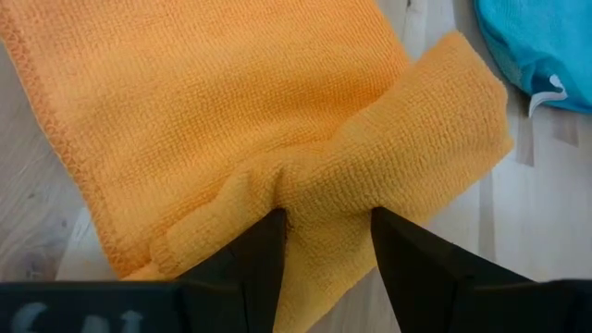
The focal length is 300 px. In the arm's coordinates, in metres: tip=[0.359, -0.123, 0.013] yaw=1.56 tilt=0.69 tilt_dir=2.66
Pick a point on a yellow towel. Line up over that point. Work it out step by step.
Yellow towel: at (228, 109)
Where the gripper would land: (326, 221)
Gap right in the picture: about -0.035 m
Gap up in the picture: about 0.045 m
Picture right, in the arm's axes = (cos(yaw), sin(yaw)) = (cos(1.56), sin(1.56)) = (0.011, 1.000)
Picture up, in the arm's axes = (-sin(yaw), cos(yaw)) = (-1.000, 0.011)
Move = gap right * picture right + gap up * picture up = -0.035 * (0.011, 1.000) + 0.045 * (-1.000, 0.011) = (-0.045, -0.035) m
Goal = tip + move = (0.359, -0.123) + (-0.045, -0.035) = (0.314, -0.158) m
Length of the move = sqrt((-0.045)^2 + (-0.035)^2) = 0.057 m
Lined up to begin with (within 0.02 m)? 0.057 >= 0.02, so no
